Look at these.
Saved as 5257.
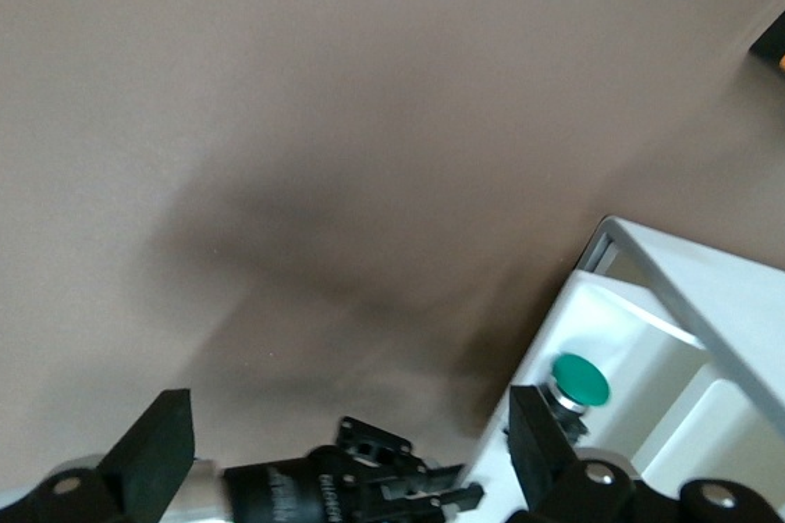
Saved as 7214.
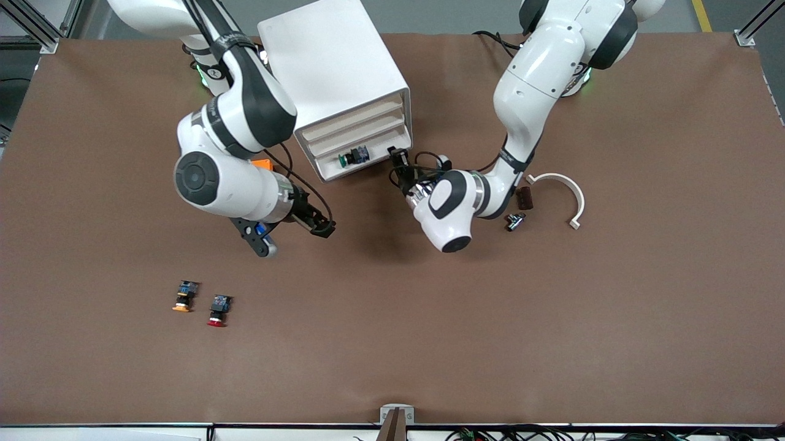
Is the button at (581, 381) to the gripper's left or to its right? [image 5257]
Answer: Right
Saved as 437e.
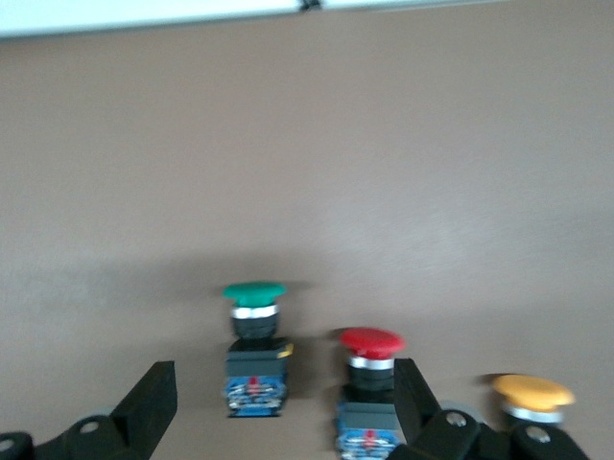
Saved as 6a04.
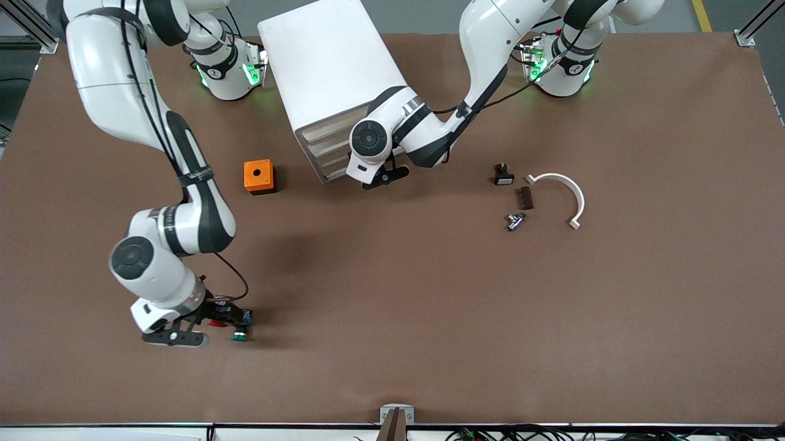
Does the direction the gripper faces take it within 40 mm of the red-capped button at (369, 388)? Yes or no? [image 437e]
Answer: No
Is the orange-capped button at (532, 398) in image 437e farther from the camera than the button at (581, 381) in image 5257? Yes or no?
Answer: No
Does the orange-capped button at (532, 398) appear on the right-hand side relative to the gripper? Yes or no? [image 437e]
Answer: Yes
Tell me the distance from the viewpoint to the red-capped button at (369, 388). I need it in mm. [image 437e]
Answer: Approximately 218 mm
